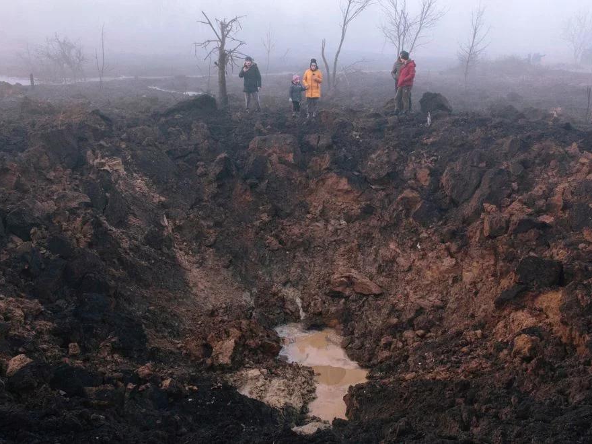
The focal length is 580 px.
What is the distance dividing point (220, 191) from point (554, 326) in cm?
615

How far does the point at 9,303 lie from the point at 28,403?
1840 millimetres

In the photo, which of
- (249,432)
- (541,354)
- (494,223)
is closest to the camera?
(249,432)

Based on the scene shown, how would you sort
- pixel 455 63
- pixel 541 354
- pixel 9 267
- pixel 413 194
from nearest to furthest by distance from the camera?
1. pixel 541 354
2. pixel 9 267
3. pixel 413 194
4. pixel 455 63

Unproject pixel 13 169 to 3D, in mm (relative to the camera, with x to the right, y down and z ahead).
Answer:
(-4410, -826, 9099)

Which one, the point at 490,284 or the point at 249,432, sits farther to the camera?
the point at 490,284

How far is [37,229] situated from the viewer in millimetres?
7764

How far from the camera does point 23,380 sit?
4.93 metres

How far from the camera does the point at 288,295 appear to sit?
29.8 feet

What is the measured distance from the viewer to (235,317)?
26.1 ft

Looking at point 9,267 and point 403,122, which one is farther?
point 403,122

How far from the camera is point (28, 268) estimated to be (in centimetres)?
704

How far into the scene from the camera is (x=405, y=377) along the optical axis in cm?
645

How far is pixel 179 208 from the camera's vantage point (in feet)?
32.7

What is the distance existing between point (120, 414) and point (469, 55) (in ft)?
89.9

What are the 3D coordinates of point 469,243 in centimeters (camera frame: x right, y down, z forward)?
(258, 31, 857)

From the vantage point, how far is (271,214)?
33.4ft

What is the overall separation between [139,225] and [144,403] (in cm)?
446

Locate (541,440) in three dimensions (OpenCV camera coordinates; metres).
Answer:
(1.83, 1.63, 4.30)

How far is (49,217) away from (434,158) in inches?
264

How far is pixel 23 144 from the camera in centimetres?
1040

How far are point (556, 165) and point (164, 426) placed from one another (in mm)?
7679

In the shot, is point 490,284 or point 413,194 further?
point 413,194
